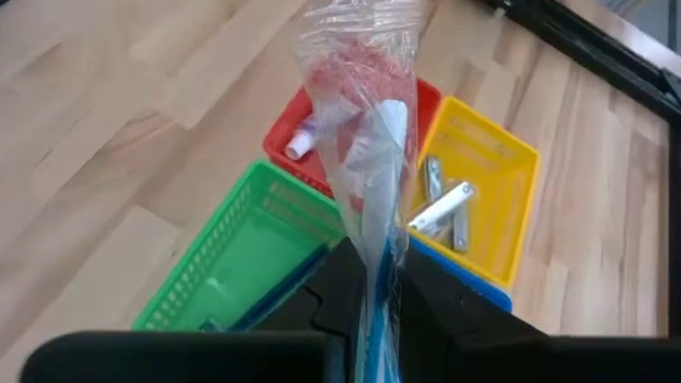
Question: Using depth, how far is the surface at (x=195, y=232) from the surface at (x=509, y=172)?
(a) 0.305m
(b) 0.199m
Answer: a

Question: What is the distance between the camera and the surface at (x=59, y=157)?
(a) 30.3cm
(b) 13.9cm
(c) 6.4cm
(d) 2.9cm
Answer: a

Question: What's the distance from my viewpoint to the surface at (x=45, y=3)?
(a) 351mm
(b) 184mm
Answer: a

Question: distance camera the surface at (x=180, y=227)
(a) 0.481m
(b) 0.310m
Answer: b

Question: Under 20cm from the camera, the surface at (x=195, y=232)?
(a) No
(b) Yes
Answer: a

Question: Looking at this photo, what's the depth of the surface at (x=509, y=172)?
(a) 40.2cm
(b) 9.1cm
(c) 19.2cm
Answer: a

